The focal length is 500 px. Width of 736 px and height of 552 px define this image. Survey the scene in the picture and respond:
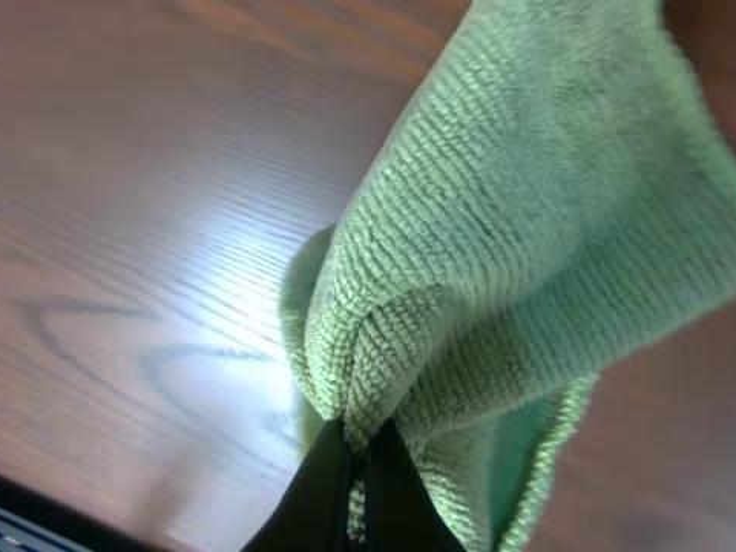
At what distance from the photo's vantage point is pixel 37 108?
29.9cm

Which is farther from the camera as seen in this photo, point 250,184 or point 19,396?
point 19,396

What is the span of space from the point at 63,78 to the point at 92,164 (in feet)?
0.170

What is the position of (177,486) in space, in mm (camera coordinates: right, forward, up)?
(-141, 363, -156)

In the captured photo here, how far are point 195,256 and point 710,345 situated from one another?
0.292 metres

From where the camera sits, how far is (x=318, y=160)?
274 millimetres

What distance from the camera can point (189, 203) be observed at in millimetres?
297

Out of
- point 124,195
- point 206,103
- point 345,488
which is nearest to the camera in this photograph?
point 345,488

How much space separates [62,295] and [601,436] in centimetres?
35.7

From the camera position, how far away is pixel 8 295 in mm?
345

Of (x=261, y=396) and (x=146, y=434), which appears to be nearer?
(x=261, y=396)

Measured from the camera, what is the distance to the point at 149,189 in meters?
0.300

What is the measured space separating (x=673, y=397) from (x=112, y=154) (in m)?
0.352

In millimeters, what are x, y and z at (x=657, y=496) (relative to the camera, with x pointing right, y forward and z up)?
(167, 291, -127)

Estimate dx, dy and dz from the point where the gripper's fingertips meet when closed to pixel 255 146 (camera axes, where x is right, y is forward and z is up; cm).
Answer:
(-6.1, 18.4, 10.8)

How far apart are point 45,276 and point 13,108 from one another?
11.0cm

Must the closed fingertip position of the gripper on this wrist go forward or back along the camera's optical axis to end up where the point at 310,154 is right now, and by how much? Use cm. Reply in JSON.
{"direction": "forward", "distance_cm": 17.9}

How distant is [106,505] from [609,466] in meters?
0.364

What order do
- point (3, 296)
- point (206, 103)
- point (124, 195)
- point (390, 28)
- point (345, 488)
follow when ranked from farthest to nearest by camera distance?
point (3, 296), point (124, 195), point (206, 103), point (390, 28), point (345, 488)

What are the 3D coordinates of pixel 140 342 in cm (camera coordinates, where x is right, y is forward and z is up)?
(-15.5, 33.3, -4.5)

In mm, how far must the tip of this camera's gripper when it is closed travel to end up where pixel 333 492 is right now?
31

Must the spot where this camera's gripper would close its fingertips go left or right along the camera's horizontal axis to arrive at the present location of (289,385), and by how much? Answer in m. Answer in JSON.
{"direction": "left", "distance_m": 0.048}

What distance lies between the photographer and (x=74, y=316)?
0.338 m

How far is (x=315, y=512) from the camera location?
0.197 ft

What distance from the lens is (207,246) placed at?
11.91 inches

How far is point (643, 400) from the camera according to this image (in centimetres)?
27.6
